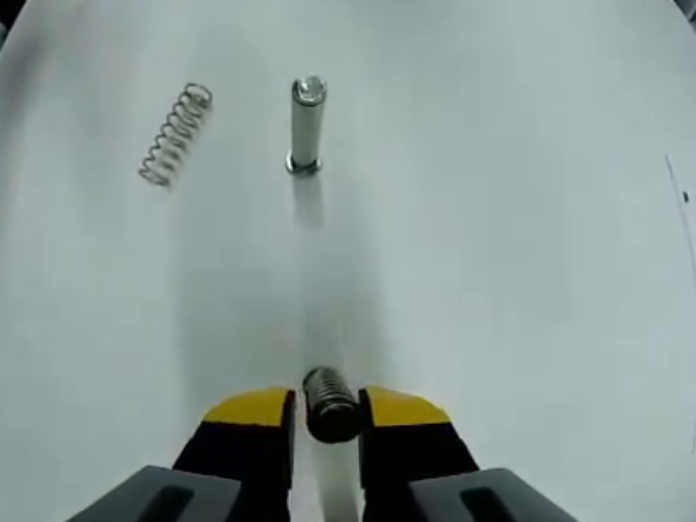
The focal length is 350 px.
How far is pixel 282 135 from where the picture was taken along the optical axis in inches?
6.28

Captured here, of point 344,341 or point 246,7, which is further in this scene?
point 246,7

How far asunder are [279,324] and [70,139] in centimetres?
15.3

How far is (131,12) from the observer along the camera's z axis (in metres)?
0.161

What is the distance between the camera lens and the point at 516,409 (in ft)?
0.502

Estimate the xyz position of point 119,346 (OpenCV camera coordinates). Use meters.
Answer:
(-0.100, 0.040, 0.130)

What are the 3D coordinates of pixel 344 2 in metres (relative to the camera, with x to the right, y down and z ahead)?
(0.002, -0.165, 0.184)

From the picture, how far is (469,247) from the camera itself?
0.164 meters

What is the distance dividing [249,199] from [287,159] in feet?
0.085

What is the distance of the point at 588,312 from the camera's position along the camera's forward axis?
170 millimetres

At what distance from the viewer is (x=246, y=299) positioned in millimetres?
143

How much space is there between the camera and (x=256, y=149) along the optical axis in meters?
0.156

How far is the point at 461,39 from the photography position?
192mm

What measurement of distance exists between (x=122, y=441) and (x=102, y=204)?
11.4 cm

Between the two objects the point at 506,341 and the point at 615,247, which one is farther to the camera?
the point at 615,247

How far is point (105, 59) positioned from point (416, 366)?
244 millimetres
